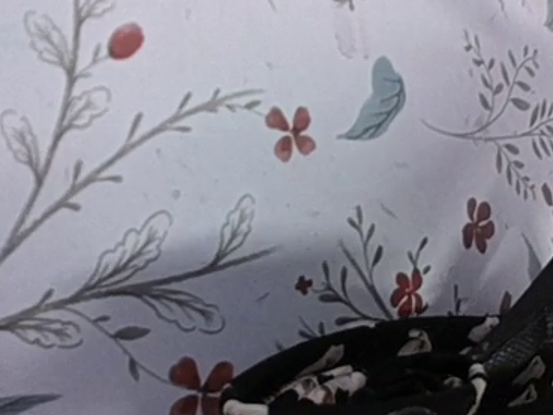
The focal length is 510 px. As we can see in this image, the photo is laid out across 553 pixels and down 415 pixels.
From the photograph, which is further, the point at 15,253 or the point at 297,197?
the point at 297,197

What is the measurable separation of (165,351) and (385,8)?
0.324ft

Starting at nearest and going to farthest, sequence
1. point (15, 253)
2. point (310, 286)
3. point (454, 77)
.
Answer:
point (15, 253), point (310, 286), point (454, 77)

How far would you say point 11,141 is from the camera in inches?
2.96

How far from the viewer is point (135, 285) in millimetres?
85

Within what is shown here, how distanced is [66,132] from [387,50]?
0.081m

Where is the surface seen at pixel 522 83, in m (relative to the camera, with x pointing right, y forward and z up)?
(0.085, 0.163, 0.046)

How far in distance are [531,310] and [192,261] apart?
8.0 centimetres

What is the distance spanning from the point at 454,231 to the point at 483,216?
1.5cm

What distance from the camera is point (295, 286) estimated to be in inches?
4.06

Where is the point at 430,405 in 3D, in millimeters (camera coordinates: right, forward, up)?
(22, 67, -28)

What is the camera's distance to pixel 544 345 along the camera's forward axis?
0.121m

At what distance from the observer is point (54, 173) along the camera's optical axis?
0.260 feet

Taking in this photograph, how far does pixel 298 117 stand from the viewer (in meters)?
0.107

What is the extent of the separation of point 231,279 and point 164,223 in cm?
1.7

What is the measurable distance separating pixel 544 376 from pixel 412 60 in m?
0.094

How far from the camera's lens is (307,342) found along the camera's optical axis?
98 mm

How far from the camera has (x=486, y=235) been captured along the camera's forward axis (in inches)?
5.58

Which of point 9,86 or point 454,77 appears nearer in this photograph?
point 9,86

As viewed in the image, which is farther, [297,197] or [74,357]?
[297,197]

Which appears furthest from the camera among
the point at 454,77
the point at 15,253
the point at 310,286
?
the point at 454,77

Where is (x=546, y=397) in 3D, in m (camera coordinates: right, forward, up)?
(0.074, 0.120, -0.052)

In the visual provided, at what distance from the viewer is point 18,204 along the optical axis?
0.248ft
